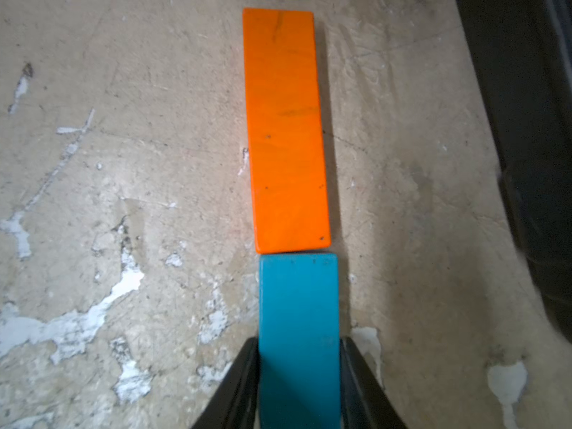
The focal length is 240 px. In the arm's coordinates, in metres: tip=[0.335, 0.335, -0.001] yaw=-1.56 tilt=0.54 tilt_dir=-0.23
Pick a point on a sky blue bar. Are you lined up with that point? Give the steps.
Sky blue bar: at (299, 399)
Where the gripper would land: (297, 351)
Error right in the image ≈ -0.001 m
Error up in the image ≈ -0.011 m
Image right, in the arm's axes = (cos(yaw), sin(yaw)) = (cos(-1.56), sin(-1.56)) = (0.011, -1.000)
Image up, in the arm's axes = (-sin(yaw), cos(yaw)) = (1.000, 0.011)
Move = error right · image right + error up · image up = -0.001 · (0.011, -1.000) + (-0.011) · (1.000, 0.011) = (-0.011, 0.001) m
Target = tip + move = (0.335, 0.335) + (-0.011, 0.001) = (0.324, 0.336) m
Length of the move = √((-0.011)² + 0.001²) = 0.011 m
Lined up (within 0.02 m)? 0.011 < 0.02, so yes
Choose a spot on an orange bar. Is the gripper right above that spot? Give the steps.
Orange bar: at (282, 95)
Where the gripper would land: (297, 351)
Error right in the image ≈ -0.007 m
Error up in the image ≈ 0.093 m
Image right, in the arm's axes = (cos(yaw), sin(yaw)) = (cos(-1.56), sin(-1.56)) = (0.011, -1.000)
Image up, in the arm's axes = (-sin(yaw), cos(yaw)) = (1.000, 0.011)
Move = error right · image right + error up · image up = -0.007 · (0.011, -1.000) + 0.093 · (1.000, 0.011) = (0.093, 0.008) m
Target = tip + move = (0.335, 0.335) + (0.093, 0.008) = (0.428, 0.343) m
Length of the move = √(0.093² + 0.008²) = 0.093 m
Lined up (within 0.02 m)? 0.093 ≥ 0.02, so no
